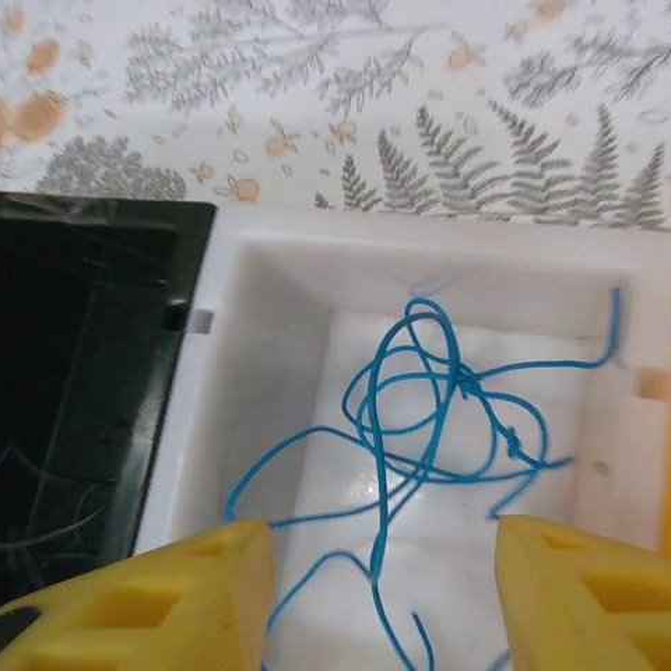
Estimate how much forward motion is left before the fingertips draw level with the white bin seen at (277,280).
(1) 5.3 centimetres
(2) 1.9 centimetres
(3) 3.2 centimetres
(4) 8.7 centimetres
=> 4
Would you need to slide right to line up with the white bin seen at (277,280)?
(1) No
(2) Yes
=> 1
